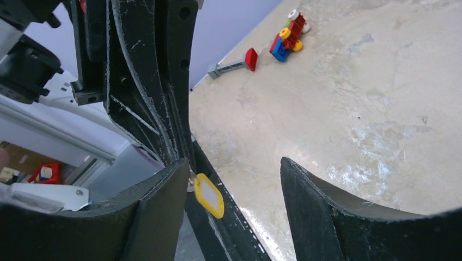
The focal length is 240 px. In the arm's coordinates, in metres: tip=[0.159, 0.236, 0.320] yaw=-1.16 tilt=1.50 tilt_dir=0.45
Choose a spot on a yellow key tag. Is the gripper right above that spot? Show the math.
Yellow key tag: at (209, 197)
Spot straight below the gripper: (340, 259)
Error right in the picture ≈ -0.028 m
Error up in the picture ≈ -0.002 m
Picture right, in the arm's axes = (cos(yaw), sin(yaw)) = (cos(-1.16), sin(-1.16)) = (0.399, -0.917)
Picture up, in the arm's axes = (-sin(yaw), cos(yaw)) = (0.917, 0.399)
Move = error right × picture right + error up × picture up = -0.028 × (0.399, -0.917) + (-0.002) × (0.917, 0.399) = (-0.013, 0.025) m
New position = tip + move = (0.159, 0.236) + (-0.013, 0.025) = (0.146, 0.261) m
Distance to move = √((-0.013)² + 0.025²) = 0.028 m
Lined up (within 0.02 m)? 0.028 ≥ 0.02, so no
